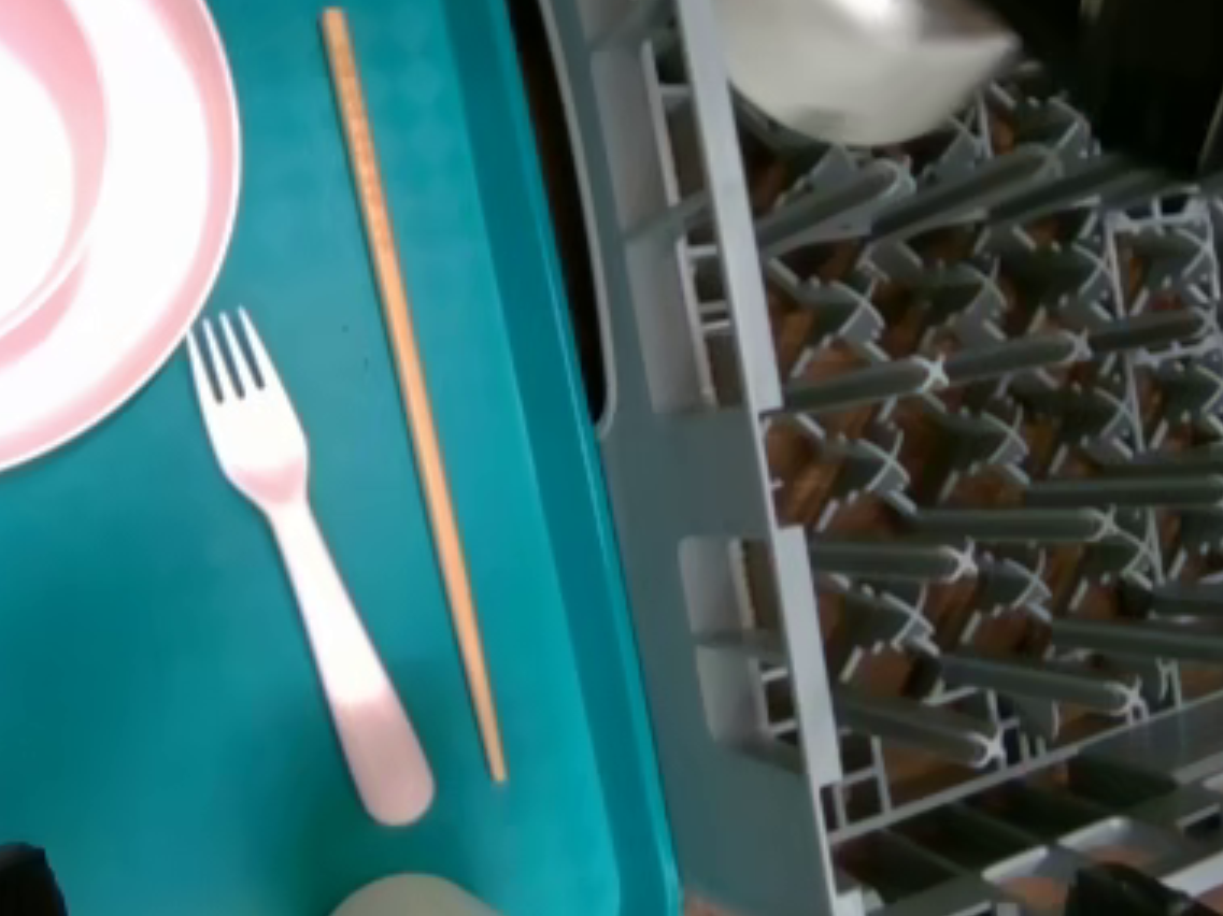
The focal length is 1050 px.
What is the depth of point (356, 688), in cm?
31.1
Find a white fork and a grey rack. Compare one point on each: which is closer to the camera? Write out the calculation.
White fork: at (250, 414), depth ≈ 30.0 cm
Grey rack: at (1218, 720), depth ≈ 39.1 cm
Depths: 30.0 < 39.1
Closer to the camera: white fork
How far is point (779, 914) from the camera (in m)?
0.288
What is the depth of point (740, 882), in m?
0.303
